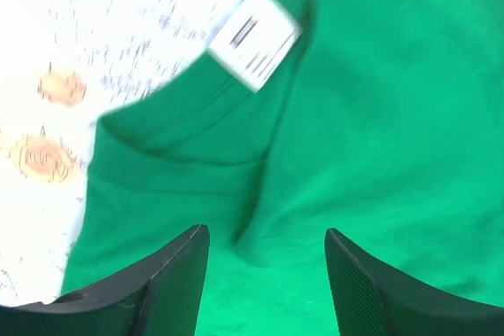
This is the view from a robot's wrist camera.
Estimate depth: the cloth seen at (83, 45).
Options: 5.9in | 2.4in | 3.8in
5.9in
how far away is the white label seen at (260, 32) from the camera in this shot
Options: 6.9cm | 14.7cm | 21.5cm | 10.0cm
14.7cm
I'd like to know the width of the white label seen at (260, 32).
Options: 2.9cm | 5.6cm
2.9cm
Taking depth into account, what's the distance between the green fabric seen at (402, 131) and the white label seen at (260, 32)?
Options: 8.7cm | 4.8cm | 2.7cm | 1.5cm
8.7cm
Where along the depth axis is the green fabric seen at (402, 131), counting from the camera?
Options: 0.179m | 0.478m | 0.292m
0.179m
